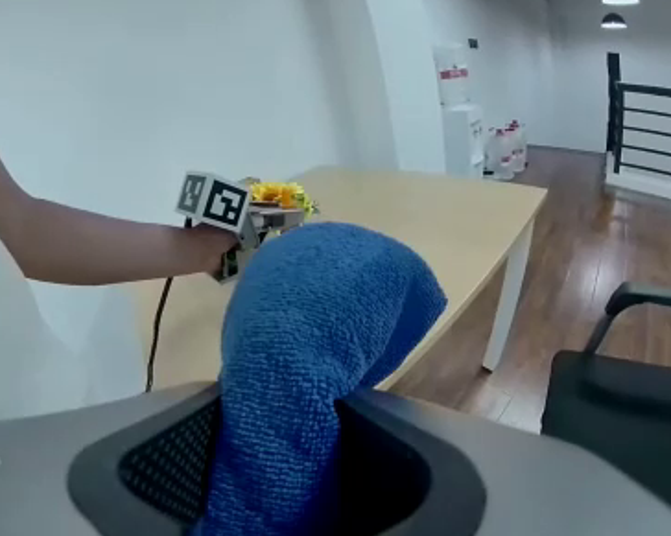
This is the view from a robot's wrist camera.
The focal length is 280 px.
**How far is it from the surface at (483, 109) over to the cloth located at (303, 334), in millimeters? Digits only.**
3168

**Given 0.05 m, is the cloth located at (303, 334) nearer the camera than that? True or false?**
False

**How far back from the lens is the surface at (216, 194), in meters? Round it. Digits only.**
0.32

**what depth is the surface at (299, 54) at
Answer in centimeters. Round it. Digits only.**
109

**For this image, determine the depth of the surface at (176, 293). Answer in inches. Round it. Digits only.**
23

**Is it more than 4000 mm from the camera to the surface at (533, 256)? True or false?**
False

